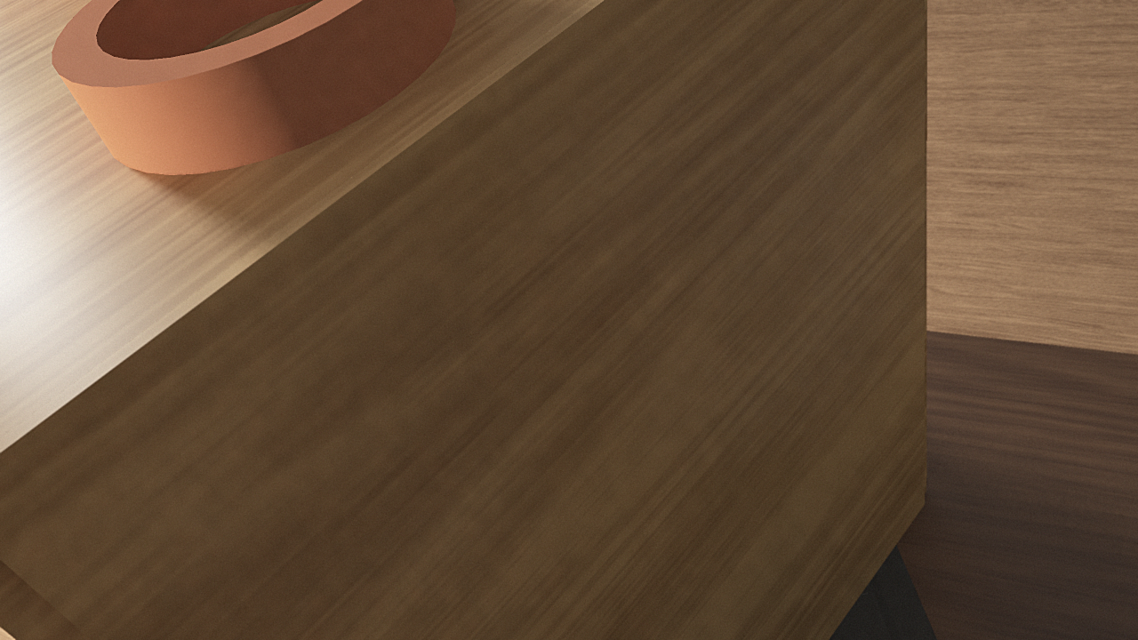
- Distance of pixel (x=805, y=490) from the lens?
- about 0.442 m
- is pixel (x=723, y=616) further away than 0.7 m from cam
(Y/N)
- N
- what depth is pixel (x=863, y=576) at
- about 0.543 m
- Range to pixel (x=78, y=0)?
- about 0.347 m
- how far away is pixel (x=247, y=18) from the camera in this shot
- about 0.291 m
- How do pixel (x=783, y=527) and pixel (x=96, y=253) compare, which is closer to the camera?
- pixel (x=96, y=253)
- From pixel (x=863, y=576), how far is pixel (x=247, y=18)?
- about 0.429 m
